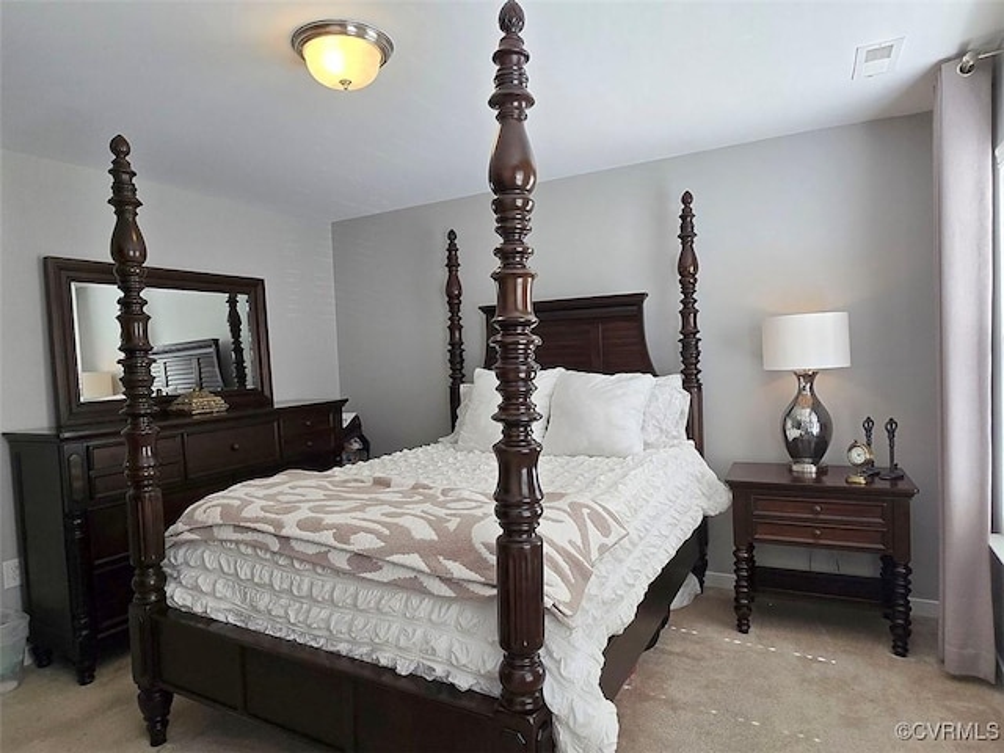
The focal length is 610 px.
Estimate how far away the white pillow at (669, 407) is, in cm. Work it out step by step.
Edges: (670, 374), (663, 448)
Actual size ≈ 38.3 cm
Apparent size = √((670 - 663)² + (448 - 374)²) = 74 px
Depth = focal length · actual size / apparent size = 610 · 38.3 / 74 = 315.7 cm
